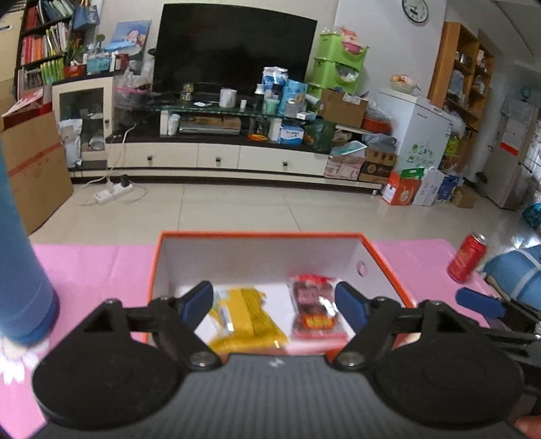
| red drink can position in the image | (468,256) |
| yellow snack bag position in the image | (246,319) |
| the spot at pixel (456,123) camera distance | 198 cm |
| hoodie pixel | not found |
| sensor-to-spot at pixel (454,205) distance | 219 cm |
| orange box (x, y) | (260,235) |
